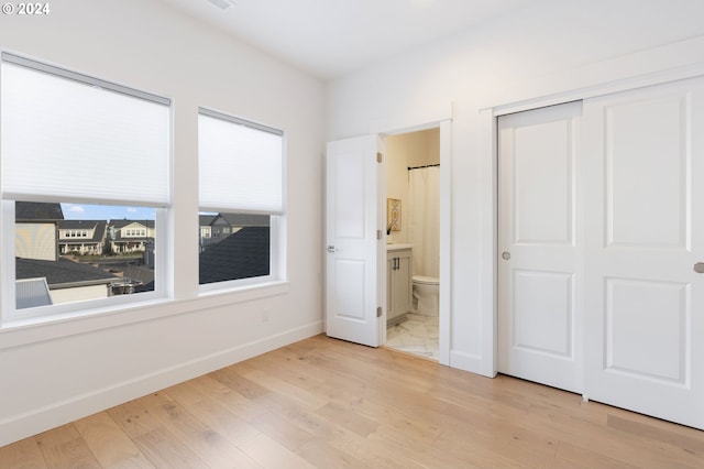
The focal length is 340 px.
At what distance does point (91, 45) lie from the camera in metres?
2.21

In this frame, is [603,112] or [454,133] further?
[454,133]

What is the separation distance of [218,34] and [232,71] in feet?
0.96

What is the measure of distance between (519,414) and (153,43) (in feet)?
11.9

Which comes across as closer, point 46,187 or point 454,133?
point 46,187

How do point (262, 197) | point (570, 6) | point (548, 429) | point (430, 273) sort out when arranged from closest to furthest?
point (548, 429) < point (570, 6) < point (262, 197) < point (430, 273)

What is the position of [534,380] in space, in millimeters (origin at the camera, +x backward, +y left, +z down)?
(-2645, -1419, 1136)

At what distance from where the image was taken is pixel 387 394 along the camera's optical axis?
96.5 inches

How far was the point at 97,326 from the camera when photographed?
7.24 ft

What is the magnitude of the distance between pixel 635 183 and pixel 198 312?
3.30m

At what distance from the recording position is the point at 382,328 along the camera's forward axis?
138 inches

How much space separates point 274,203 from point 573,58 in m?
2.76

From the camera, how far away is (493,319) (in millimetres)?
2750

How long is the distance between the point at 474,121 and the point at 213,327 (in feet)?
9.18

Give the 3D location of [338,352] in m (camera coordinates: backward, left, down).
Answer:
(-3.30, 0.13, 1.15)

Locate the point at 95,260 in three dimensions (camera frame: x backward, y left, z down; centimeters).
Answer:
(-236, 179, 18)

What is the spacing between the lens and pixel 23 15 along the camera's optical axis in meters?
1.98

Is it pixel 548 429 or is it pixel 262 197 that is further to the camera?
pixel 262 197

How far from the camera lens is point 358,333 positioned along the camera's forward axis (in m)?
3.57

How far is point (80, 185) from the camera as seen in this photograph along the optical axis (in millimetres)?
2207

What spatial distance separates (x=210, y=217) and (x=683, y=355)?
3.51 m

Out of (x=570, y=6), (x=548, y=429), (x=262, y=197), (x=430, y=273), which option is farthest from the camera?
(x=430, y=273)

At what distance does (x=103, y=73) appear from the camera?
2.27 metres
